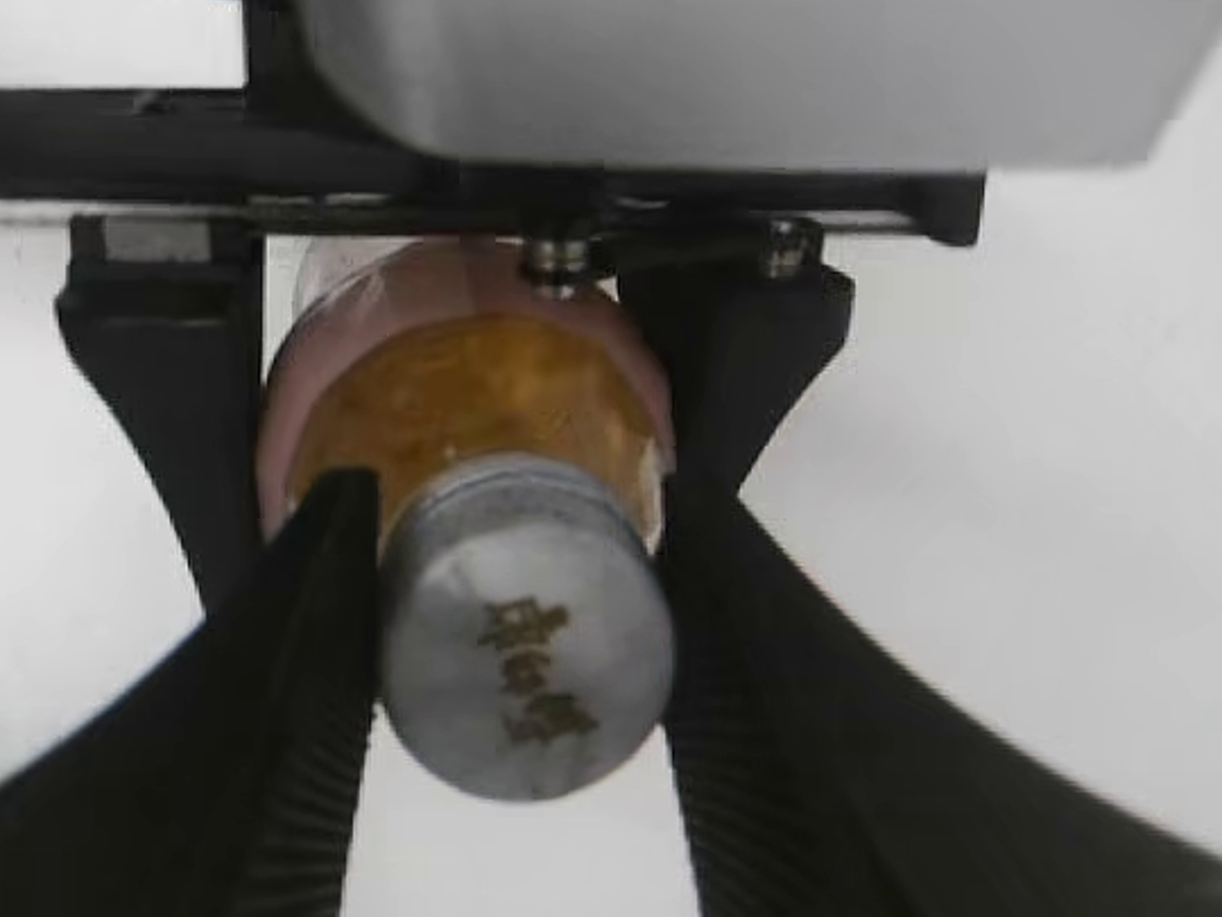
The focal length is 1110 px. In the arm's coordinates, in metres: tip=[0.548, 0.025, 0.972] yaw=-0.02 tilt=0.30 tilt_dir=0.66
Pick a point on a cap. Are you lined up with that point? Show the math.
Cap: at (526, 657)
Spot straight below the gripper: (526, 564)
Gap right in the picture ~ -0.006 m
Gap up in the picture ~ 0.002 m
Picture right, in the arm's axes = (cos(yaw), sin(yaw)) = (cos(-0.02), sin(-0.02)) = (1.000, -0.020)
Picture up, in the arm's axes = (-sin(yaw), cos(yaw)) = (0.020, 1.000)
Move = gap right * picture right + gap up * picture up = -0.006 * (1.000, -0.020) + 0.002 * (0.020, 1.000) = (-0.006, 0.002) m
Goal = tip + move = (0.548, 0.025) + (-0.006, 0.002) = (0.542, 0.027) m
Distance to move = sqrt((-0.006)**2 + 0.002**2) = 0.006 m
Lined up (within 0.02 m)? 0.006 < 0.02, so yes
